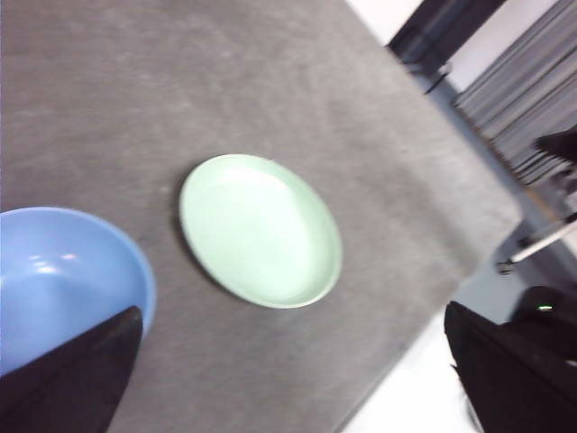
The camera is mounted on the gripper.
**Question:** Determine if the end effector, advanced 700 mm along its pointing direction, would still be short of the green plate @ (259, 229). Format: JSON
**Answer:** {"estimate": false}

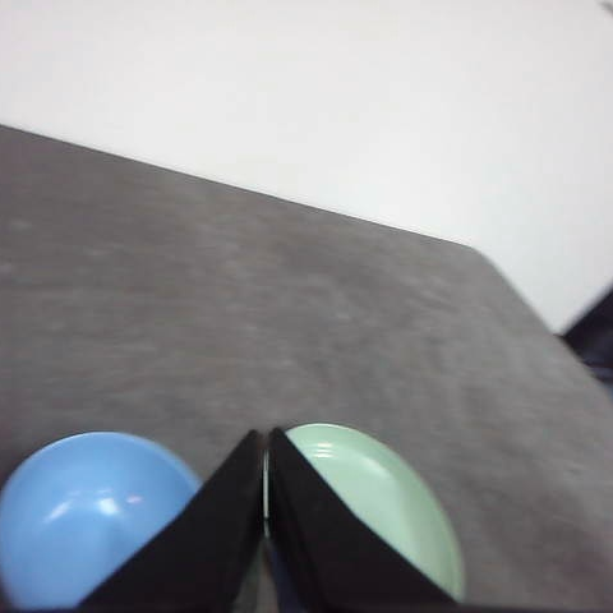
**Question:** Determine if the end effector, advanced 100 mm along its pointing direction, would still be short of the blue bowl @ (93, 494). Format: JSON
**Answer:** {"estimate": true}

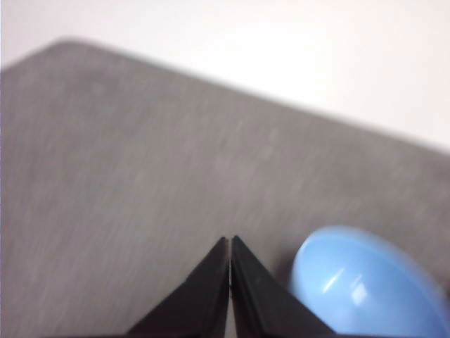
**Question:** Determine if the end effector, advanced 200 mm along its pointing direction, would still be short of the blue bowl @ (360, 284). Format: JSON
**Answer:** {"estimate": false}

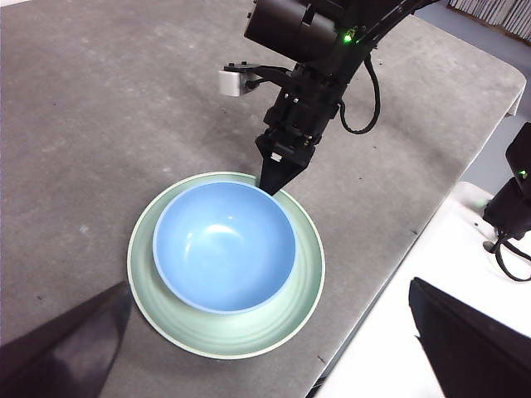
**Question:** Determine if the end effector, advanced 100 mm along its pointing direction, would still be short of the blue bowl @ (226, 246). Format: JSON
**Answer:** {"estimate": true}

